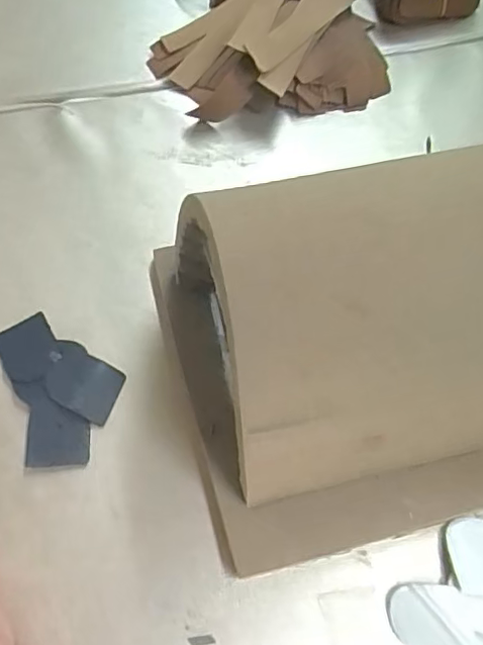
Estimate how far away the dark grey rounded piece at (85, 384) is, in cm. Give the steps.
Endpoints: (51, 354), (119, 395)
Physical size ≈ 3.7 cm
Apparent size = sqrt((119 - 51)^2 + (395 - 354)^2) = 79 px
Focal length ≈ 590 px
Distance from the camera = focal length * physical size / apparent size = 590 * 3.7 / 79 = 27.6 cm
